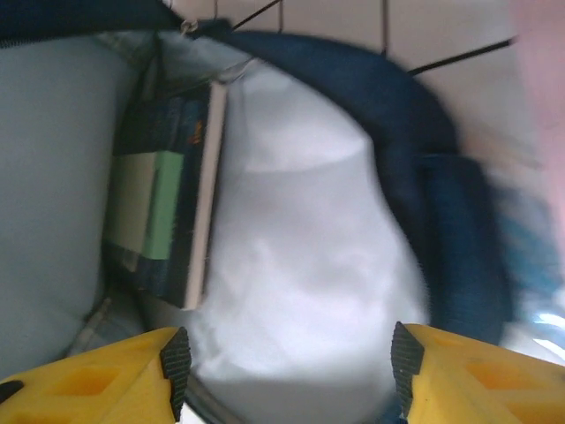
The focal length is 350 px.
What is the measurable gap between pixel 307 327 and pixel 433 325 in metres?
0.105

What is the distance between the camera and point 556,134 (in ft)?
0.547

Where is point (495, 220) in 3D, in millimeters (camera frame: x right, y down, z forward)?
(116, 3, 188)

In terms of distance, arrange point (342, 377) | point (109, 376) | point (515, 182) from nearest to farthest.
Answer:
1. point (109, 376)
2. point (515, 182)
3. point (342, 377)

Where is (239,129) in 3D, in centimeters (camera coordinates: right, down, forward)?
(-3.8, -7.8, 31.4)

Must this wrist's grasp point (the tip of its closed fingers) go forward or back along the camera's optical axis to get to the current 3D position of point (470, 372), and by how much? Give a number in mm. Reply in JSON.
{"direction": "back", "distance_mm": 26}

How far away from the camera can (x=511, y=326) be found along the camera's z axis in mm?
185

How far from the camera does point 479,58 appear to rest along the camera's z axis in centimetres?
19.4

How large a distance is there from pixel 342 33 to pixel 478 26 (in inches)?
3.78

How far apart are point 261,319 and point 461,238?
17.9 centimetres

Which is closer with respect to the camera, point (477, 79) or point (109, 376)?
point (109, 376)

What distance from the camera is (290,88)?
280 millimetres

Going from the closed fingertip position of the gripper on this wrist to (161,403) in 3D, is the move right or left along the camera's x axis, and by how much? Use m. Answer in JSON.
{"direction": "left", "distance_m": 0.029}

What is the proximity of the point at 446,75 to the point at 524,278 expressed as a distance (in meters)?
0.123

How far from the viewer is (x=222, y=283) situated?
0.322m

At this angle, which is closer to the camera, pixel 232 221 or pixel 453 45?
pixel 453 45

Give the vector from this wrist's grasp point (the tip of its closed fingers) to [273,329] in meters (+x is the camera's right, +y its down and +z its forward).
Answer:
(-0.010, 0.061, 0.199)

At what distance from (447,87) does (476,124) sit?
0.029 m

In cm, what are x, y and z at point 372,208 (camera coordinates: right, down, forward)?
(6.1, -0.5, 23.3)

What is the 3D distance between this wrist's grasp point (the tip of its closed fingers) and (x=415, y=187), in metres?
0.141

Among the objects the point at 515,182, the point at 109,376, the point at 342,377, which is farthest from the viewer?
the point at 342,377

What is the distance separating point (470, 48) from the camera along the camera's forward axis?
0.646 feet

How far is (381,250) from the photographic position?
22.9 centimetres

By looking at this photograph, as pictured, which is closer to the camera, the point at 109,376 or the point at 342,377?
the point at 109,376

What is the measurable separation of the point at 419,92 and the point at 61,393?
220 millimetres

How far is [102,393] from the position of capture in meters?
0.061

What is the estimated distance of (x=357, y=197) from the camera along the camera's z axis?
0.241m
